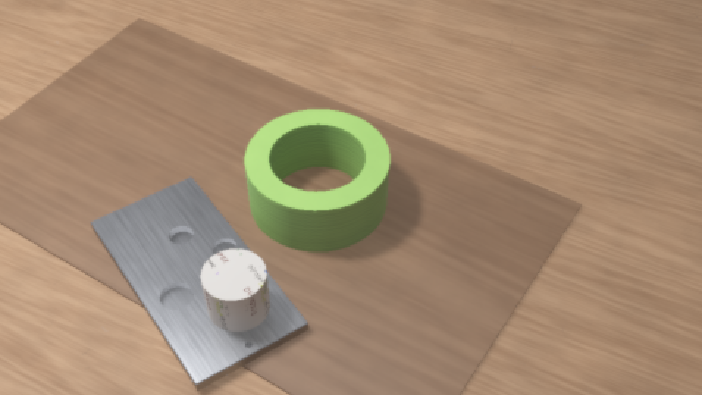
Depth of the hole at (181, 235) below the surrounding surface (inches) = 0.3 inches
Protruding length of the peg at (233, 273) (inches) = 1.5 inches
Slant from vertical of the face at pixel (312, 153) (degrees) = 0°
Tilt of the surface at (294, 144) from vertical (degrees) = 0°
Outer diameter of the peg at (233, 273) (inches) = 1.8 inches
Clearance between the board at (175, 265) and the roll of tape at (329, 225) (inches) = 0.8 inches
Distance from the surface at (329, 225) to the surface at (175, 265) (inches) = 4.8 inches
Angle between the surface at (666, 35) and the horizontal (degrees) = 0°
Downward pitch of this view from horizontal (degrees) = 46°
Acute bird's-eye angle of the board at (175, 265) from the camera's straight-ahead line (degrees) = 36°
